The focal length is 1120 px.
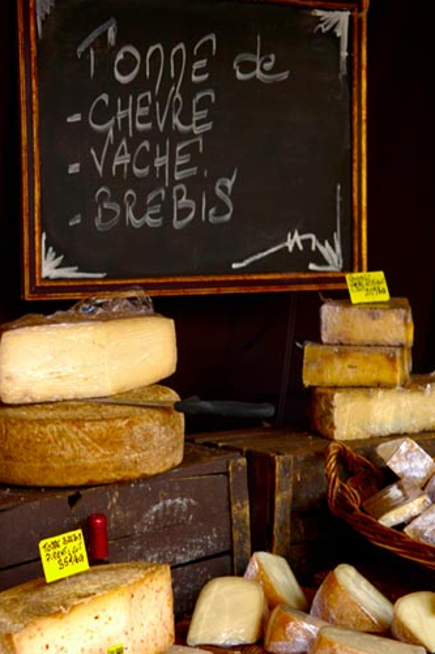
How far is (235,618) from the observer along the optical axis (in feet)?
7.03

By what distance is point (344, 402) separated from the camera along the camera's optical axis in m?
2.73

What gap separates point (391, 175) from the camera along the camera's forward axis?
3784 millimetres

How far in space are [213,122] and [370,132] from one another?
770mm

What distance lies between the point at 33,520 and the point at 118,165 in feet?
3.79

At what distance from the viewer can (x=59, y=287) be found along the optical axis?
2.85 m

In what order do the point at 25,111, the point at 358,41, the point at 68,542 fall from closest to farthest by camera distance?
the point at 68,542
the point at 25,111
the point at 358,41

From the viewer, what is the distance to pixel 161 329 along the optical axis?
2.41 m

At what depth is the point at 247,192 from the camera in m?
3.22

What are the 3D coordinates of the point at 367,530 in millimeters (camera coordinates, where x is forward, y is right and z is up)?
(2294, 309, -419)

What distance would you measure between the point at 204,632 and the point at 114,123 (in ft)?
4.63

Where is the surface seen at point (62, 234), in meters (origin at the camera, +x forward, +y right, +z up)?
(2.85, -0.40, 0.24)

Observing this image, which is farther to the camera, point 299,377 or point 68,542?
point 299,377

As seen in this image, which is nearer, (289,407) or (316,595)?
(316,595)

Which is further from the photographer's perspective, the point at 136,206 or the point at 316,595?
the point at 136,206

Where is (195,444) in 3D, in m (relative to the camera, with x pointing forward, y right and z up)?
(2.69, -0.05, -0.28)

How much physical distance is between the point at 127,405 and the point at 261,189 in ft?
3.76

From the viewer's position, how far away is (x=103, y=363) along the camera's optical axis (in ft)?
7.48

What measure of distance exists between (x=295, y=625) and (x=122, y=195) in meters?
1.35

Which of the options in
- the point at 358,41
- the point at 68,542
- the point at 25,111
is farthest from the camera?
the point at 358,41

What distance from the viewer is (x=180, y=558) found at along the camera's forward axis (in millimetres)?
2384

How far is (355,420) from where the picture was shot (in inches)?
108

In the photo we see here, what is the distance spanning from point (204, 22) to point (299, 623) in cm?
173
